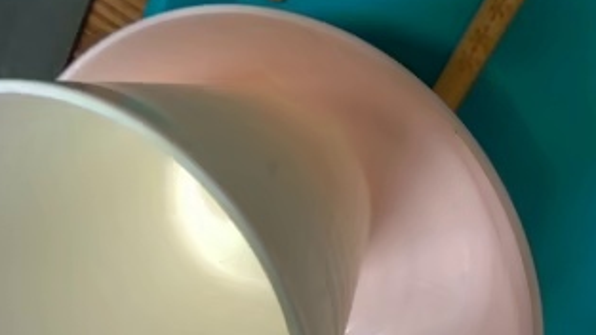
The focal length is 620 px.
Judge whether the spot at column 539, row 31 lies more than 80mm away from the camera. (yes/no)
yes
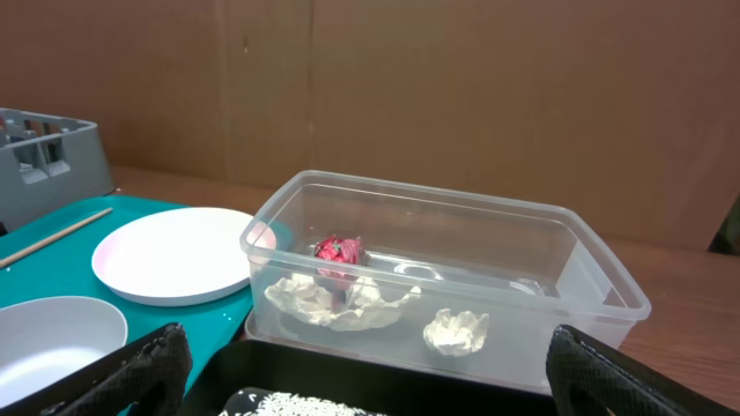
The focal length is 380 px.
Judge whether the spot at column 81, row 304 lies more than 100mm away from the camera. (yes/no)
yes
